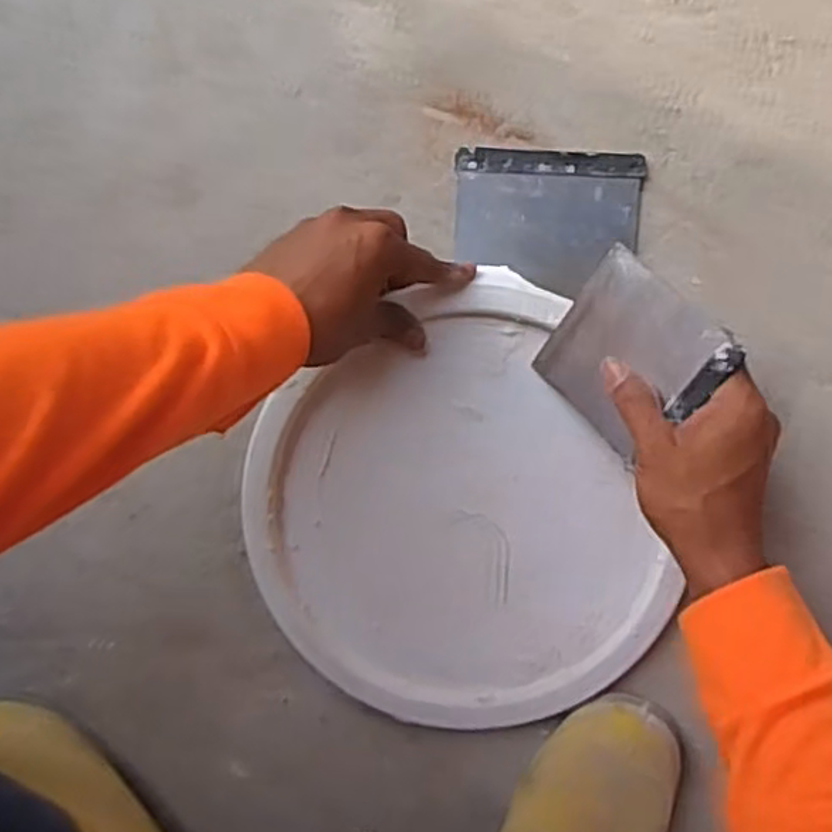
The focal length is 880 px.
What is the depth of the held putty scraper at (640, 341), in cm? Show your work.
Edges: (582, 287), (701, 407)
Real size ≈ 10.3 cm
Size in the image = √((701 − 582)² + (407 − 287)²) = 169 px
Distance = focal length × real size / size in the image = 880 × 10.3 / 169 = 53.6 cm
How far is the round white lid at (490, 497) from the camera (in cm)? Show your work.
Edges: (396, 292), (569, 710)
Real size ≈ 30.5 cm
Size in the image = √((569 − 396)² + (710 − 292)²) = 452 px
Distance = focal length × real size / size in the image = 880 × 30.5 / 452 = 59.4 cm
